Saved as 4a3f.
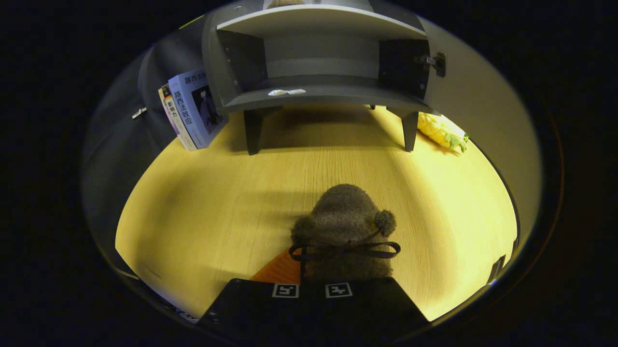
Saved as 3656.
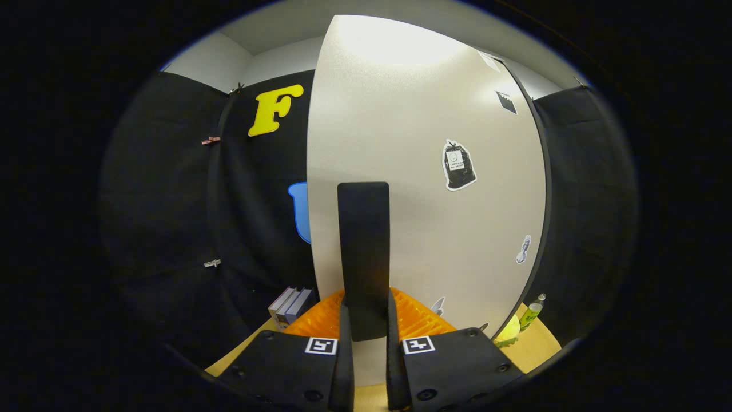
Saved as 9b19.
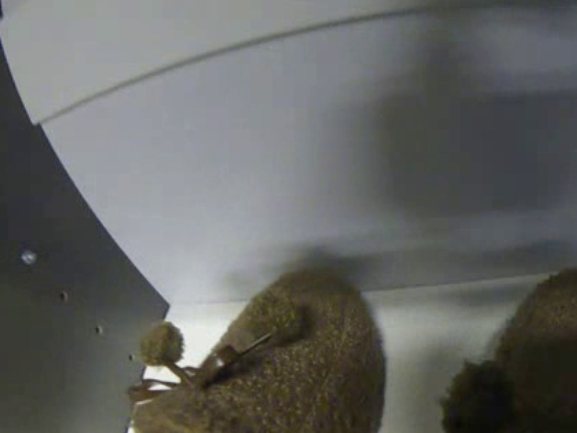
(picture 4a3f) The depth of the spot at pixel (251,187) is 243 millimeters.
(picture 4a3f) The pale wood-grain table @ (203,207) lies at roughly 219 millimeters from the camera.
